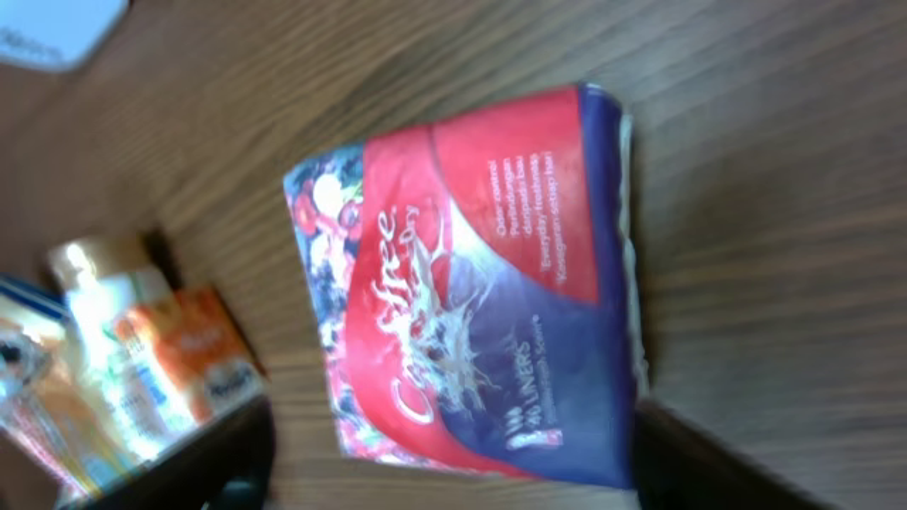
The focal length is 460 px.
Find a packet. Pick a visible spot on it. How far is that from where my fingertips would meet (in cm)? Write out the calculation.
Where the fingertips would meet: at (448, 422), depth ≈ 9.5 cm
Packet: at (461, 214), depth ≈ 14.8 cm
Ahead = object depth - fingertip depth = 14.8 - 9.5 = 5.3 cm
Right of the fingertips ≈ 0.4 cm
Down from the fingertips ≈ -4.7 cm
Total distance = √(ahead² + right² + down²) = √(5.3² + 0.4² + (-4.7)²) = 7.1 cm
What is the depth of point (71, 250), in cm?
25.8
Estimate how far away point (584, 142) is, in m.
0.132
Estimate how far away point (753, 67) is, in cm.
15.3
